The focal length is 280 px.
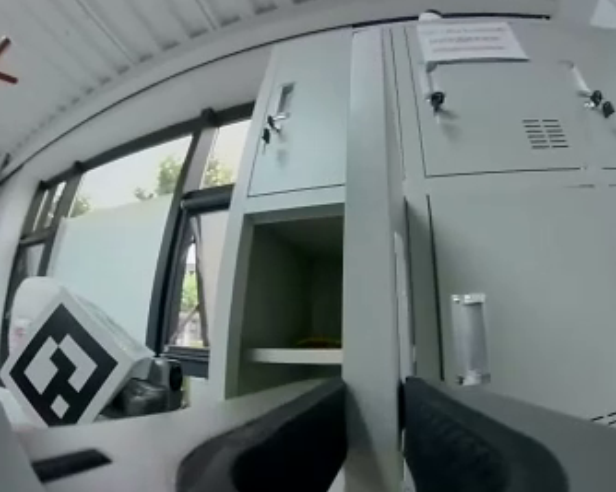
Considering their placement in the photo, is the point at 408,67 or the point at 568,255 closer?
the point at 568,255

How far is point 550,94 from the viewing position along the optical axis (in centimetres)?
32.9

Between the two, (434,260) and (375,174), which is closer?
(375,174)

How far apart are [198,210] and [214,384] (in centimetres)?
132.2

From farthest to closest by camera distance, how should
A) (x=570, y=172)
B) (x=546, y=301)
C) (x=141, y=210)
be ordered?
(x=141, y=210)
(x=570, y=172)
(x=546, y=301)

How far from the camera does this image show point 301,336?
0.69 metres

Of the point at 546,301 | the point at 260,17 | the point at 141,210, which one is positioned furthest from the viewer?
the point at 141,210

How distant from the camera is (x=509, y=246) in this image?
0.29m

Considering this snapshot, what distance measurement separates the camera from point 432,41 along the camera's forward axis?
45.7cm

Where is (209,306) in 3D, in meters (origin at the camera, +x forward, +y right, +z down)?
(1.535, -0.547, 0.330)

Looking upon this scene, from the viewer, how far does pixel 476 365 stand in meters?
0.26

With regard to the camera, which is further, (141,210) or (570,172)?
(141,210)

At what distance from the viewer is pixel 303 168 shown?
1.475 ft

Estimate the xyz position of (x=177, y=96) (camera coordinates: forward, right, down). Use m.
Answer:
(1.727, -0.905, -0.974)

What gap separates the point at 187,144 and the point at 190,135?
2.67 inches

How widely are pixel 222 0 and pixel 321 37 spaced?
1.31 metres

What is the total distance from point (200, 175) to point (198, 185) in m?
0.07

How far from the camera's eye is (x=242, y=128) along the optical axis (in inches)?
68.74

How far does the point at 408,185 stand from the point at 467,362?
0.817 feet

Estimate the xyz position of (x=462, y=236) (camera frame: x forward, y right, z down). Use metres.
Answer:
(0.319, 0.195, -0.012)

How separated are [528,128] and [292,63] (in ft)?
1.67

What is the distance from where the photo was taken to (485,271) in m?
0.29

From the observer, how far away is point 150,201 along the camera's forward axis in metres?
1.79
